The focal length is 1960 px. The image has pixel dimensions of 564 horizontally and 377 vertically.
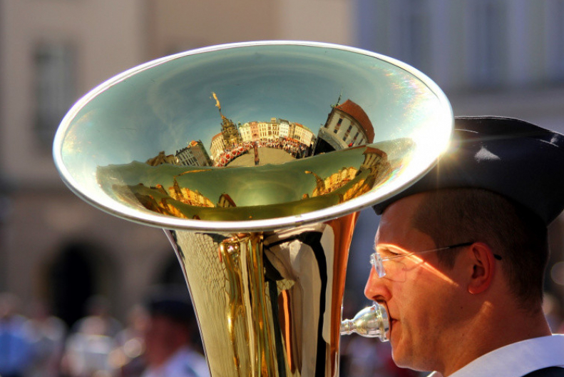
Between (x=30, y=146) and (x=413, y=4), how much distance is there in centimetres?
938

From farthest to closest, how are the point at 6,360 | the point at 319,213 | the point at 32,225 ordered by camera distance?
the point at 32,225 → the point at 6,360 → the point at 319,213

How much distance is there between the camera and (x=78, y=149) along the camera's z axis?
3679mm

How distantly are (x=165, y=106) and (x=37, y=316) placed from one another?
2129 centimetres

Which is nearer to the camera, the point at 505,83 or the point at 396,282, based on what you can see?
the point at 396,282

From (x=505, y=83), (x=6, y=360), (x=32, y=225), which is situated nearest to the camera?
(x=6, y=360)

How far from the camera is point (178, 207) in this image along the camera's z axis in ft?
12.0

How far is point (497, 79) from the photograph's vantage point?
2977cm

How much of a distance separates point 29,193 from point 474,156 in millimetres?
34320

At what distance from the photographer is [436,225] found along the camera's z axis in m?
3.70

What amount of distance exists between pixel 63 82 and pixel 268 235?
35.2 metres

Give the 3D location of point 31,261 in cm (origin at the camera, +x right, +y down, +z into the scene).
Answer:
(-480, 140, 3749)

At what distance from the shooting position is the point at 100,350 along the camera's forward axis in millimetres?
23676

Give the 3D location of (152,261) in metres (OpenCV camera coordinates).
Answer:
(-2.58, 1.46, 39.04)

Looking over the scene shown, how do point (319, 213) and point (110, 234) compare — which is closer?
point (319, 213)

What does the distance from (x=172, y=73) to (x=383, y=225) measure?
1.74ft

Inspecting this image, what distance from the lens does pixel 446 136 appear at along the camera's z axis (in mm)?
3253

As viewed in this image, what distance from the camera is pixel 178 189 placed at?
3.73 metres

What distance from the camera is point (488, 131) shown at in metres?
3.71

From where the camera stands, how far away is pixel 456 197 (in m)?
3.63

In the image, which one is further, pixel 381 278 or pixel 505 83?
pixel 505 83

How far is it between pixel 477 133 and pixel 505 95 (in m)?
25.8

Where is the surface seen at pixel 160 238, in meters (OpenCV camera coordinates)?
(-2.41, 0.98, 38.67)
